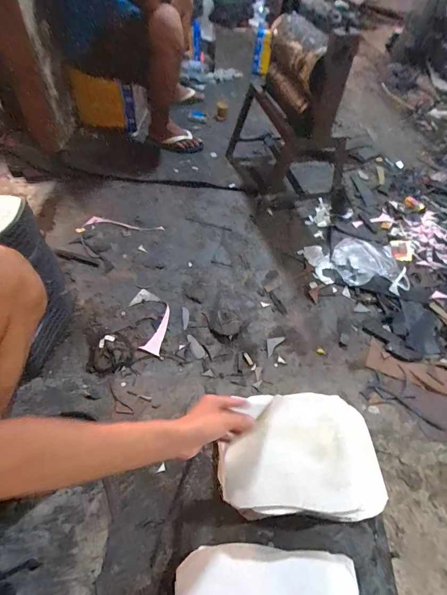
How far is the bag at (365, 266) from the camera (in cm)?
103.2
